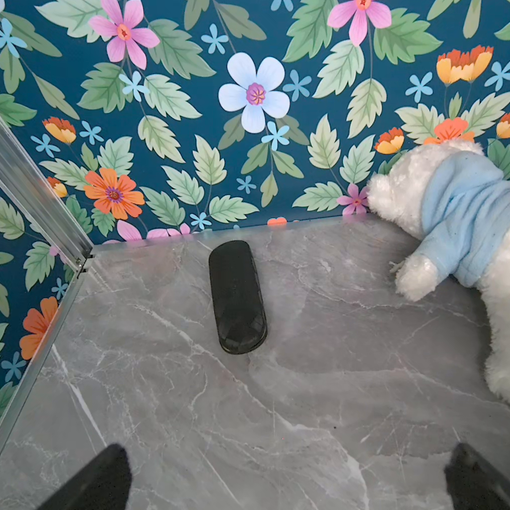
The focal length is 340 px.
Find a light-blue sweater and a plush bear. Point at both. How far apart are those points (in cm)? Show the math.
Light-blue sweater: pixel (472, 205), depth ≈ 35.1 cm
Plush bear: pixel (489, 234), depth ≈ 33.5 cm
Difference across the image ≈ 3.1 cm
Depth difference = 35.1 − 33.5 = 1.6 cm
Total distance = √(difference across the image² + depth difference²) = √(3.1² + 1.6²) = 3.5 cm
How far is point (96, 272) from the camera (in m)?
0.526
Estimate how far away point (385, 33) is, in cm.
37.1
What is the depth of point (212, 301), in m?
0.455
